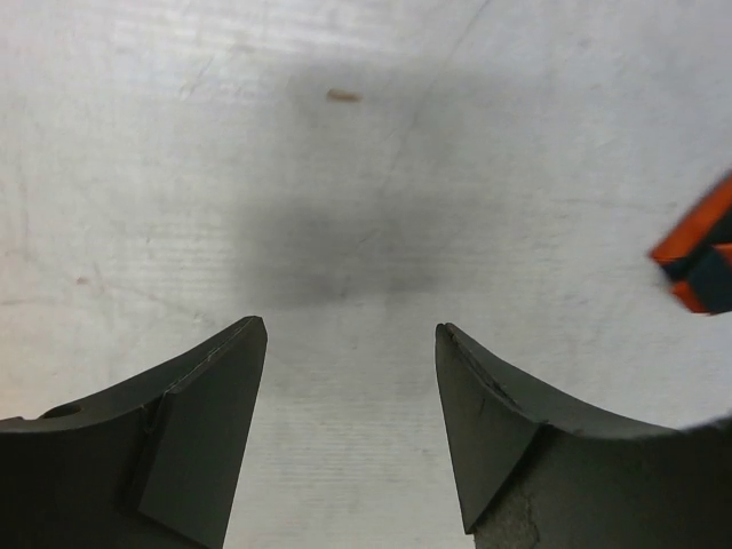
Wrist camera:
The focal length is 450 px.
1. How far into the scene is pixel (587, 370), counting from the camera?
21.9 centimeters
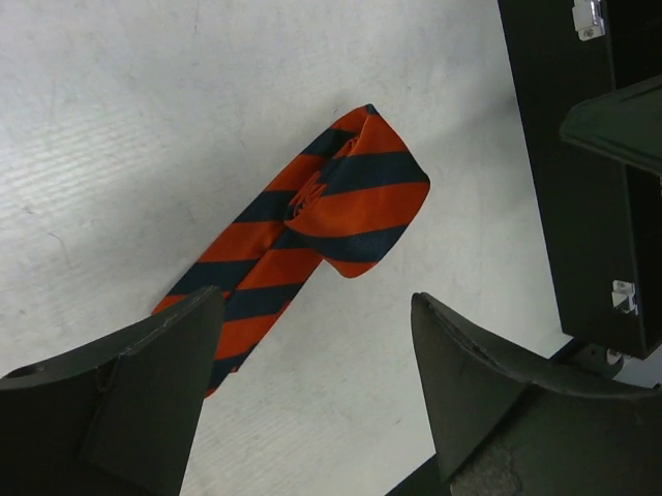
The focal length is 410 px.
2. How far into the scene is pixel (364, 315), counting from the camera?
30.6 centimeters
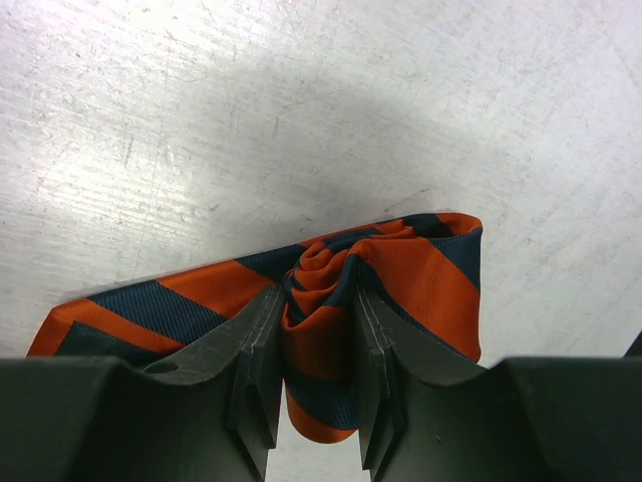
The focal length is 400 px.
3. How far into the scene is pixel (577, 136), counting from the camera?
17.4 centimeters
